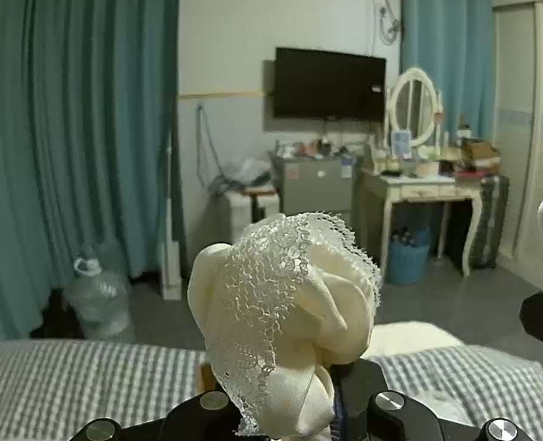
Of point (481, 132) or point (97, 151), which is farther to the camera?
point (481, 132)

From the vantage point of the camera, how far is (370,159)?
2243mm

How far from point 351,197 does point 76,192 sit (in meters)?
1.655

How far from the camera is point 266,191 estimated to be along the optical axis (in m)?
1.895

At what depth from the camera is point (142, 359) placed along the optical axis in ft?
1.976

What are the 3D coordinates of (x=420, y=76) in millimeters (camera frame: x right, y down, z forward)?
(968, -969, 2189)

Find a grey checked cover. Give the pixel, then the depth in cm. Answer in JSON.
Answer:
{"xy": [31, 372], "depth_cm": 53.5}

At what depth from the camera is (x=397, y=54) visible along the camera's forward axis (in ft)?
7.340

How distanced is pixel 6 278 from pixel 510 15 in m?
3.609

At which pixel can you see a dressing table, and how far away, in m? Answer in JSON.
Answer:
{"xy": [420, 187], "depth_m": 2.049}

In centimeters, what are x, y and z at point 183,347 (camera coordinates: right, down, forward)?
(-44.2, 62.0, 172.4)

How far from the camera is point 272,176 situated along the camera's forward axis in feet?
6.439

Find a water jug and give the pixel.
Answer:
[100,296]

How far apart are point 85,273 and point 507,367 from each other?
1.631 metres

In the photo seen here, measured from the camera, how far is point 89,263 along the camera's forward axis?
1576 millimetres

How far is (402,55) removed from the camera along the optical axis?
222.4 centimetres

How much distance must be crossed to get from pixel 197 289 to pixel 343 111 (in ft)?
7.474

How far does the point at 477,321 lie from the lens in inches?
71.35

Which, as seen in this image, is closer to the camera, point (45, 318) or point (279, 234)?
point (279, 234)
